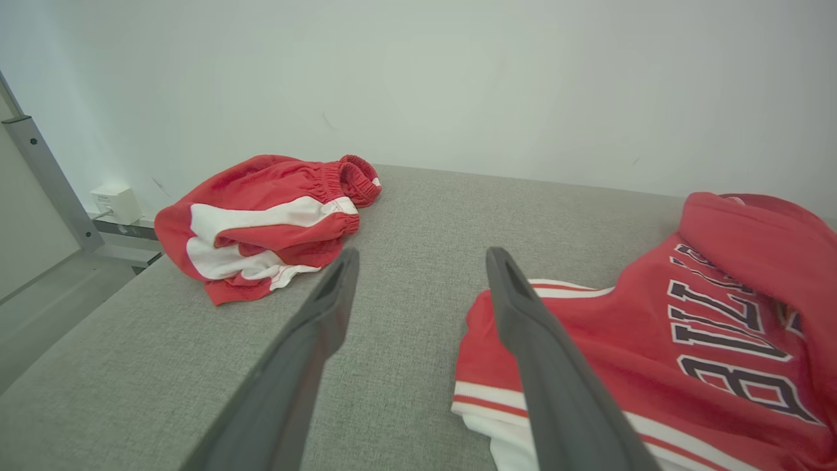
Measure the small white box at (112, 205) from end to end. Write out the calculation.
True span ≈ 9.0 cm
Edge pixels: (100, 212), (133, 196)
Span in pixels = √((133 - 100)² + (212 - 196)²) = 37 px
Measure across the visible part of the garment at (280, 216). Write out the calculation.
True span ≈ 22.8 cm
Edge pixels: (177, 265), (375, 171)
Span in pixels = √((375 - 177)² + (265 - 171)²) = 219 px
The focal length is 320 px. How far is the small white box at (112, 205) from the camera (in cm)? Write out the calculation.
Depth = focal length · true span / span in pixels = 320 · 9.0 / 37 = 77.8 cm
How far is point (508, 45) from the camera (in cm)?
49.9
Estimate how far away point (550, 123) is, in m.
0.549
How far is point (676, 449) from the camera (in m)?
0.147
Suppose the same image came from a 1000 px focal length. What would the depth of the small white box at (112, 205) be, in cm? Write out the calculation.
Depth = focal length · true span / span in pixels = 1000 · 9.0 / 37 = 243.2 cm
